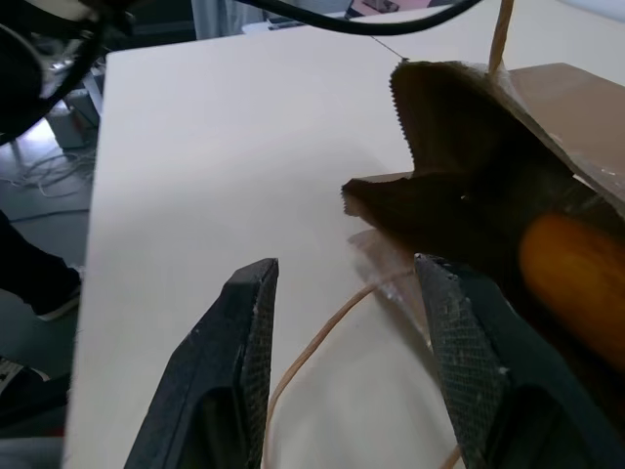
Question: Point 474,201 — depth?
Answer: Approximately 23.4 cm.

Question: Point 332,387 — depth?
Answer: Approximately 18.6 cm.

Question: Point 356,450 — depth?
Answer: Approximately 16.6 cm.

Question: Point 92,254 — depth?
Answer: Approximately 26.7 cm.

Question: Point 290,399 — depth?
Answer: Approximately 18.2 cm.

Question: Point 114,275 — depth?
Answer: Approximately 25.1 cm.

